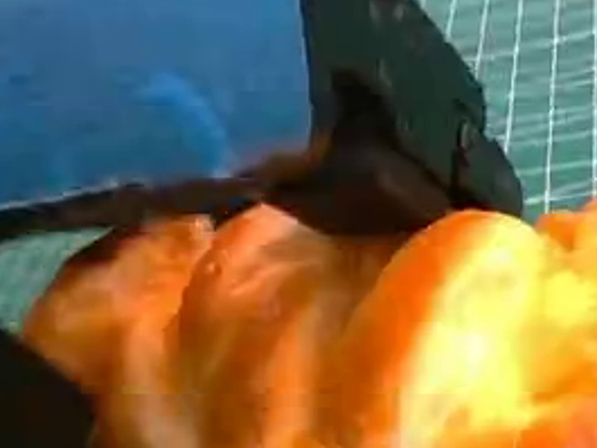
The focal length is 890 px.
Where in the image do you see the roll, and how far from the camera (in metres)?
[433,388], 0.110 metres

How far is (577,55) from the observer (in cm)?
22.1

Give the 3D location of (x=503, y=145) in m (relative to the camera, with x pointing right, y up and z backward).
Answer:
(0.047, 0.018, -0.207)

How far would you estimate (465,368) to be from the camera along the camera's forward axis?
112 mm

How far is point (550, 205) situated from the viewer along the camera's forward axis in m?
0.186

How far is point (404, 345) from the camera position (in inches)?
4.37

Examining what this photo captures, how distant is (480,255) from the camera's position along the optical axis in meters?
0.116

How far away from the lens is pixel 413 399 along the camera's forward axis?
0.109 meters

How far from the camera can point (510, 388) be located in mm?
112

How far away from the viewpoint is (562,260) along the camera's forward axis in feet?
0.405
